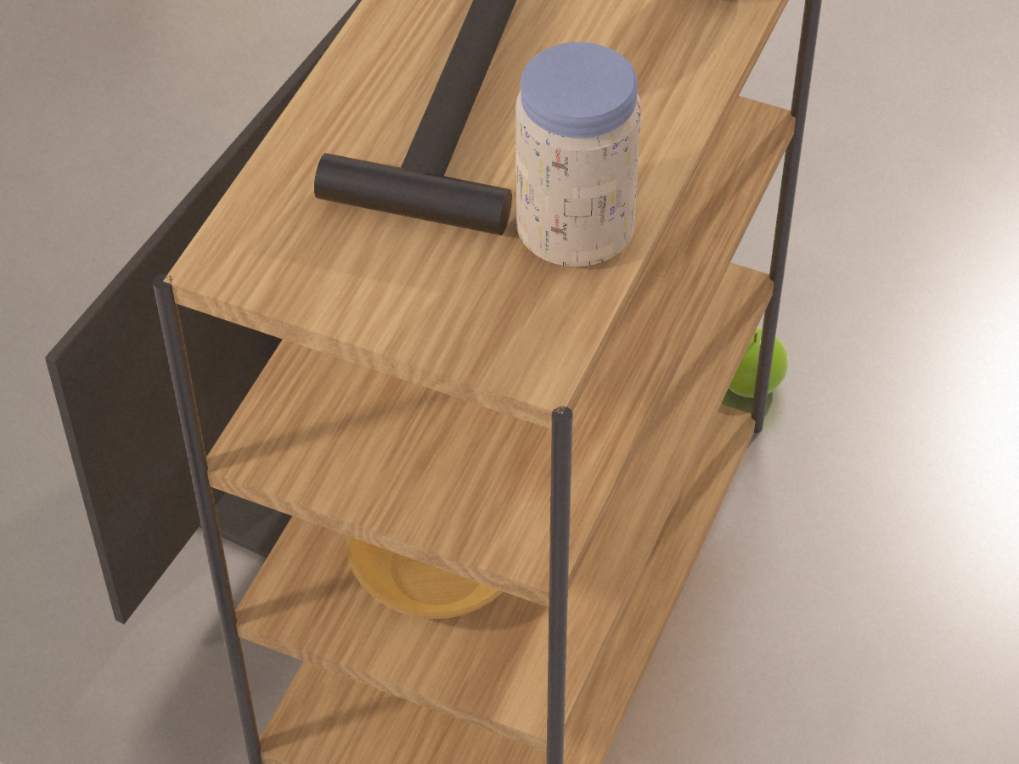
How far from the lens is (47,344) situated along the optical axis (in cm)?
190.1

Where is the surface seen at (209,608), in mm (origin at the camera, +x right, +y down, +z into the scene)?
(-238, 179, 1728)

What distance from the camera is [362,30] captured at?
135.2 centimetres

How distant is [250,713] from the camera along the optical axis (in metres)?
1.582

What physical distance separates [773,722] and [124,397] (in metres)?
0.553

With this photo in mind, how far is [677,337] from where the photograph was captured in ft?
4.669

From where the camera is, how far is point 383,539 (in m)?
1.331

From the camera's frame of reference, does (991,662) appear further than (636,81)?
Yes

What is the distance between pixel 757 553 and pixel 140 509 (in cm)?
50.2

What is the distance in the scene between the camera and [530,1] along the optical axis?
4.490 ft

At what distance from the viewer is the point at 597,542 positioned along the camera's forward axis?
153.4cm

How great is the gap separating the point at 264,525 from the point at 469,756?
27.4 cm

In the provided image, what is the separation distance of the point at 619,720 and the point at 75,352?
1.686 ft

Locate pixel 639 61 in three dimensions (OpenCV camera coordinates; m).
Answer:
(0.080, -0.196, 1.333)

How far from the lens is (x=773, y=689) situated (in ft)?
5.506

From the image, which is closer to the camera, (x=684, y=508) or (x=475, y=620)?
(x=475, y=620)
